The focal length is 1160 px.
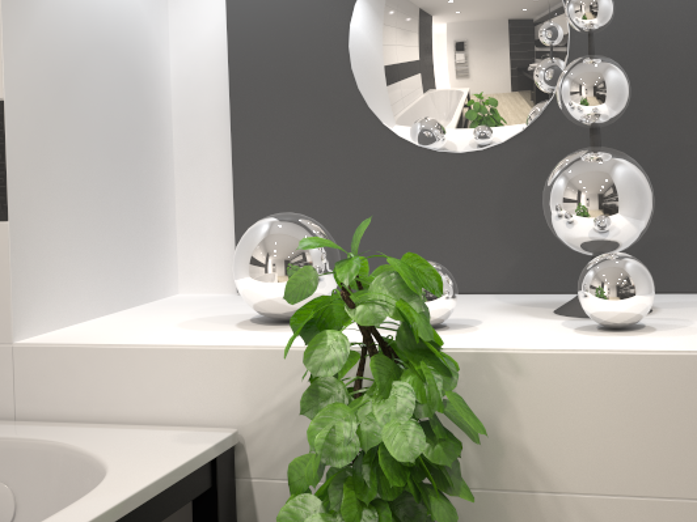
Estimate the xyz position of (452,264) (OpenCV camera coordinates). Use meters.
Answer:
(0.29, 0.01, 3.20)

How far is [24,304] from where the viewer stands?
2735mm

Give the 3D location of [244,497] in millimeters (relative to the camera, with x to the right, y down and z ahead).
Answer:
(-221, 501, 2553)

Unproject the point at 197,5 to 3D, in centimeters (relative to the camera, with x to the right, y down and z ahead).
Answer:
(-45, -75, 338)

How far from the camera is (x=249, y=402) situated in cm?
253

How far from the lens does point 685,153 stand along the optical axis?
9.77ft

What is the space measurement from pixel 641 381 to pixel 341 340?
24.2 inches

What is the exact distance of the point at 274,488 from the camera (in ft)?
8.30

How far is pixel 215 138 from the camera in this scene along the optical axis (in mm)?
3407

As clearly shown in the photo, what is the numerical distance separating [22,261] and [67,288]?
0.21 meters

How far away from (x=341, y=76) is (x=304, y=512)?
57.2 inches

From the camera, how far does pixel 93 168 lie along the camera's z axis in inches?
119

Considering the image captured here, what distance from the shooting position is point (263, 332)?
2683 mm

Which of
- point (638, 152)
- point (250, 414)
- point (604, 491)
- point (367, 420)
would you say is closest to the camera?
point (367, 420)

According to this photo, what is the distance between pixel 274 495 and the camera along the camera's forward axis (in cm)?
253

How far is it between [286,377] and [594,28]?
1.08 metres

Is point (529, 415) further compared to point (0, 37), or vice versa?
point (0, 37)

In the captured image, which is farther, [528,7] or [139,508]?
[528,7]

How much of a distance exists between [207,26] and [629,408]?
5.76 ft

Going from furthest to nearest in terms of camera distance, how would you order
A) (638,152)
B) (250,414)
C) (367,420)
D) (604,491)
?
1. (638,152)
2. (250,414)
3. (604,491)
4. (367,420)

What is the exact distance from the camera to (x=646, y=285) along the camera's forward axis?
2453mm

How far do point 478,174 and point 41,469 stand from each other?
136 centimetres
